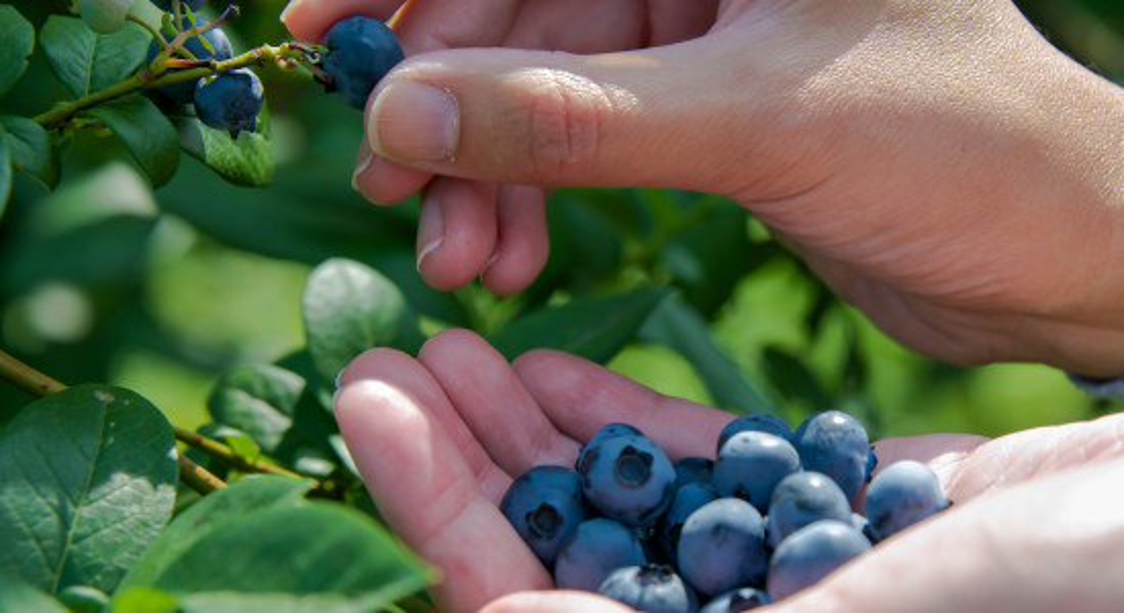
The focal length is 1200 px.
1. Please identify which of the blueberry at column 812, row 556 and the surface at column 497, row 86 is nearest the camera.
the blueberry at column 812, row 556
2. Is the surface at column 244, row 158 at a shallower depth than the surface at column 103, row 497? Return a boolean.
false
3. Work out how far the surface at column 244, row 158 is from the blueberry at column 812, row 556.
about 12.8 centimeters
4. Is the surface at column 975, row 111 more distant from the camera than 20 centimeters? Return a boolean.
true
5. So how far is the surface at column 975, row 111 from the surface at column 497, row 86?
about 11.6 centimeters
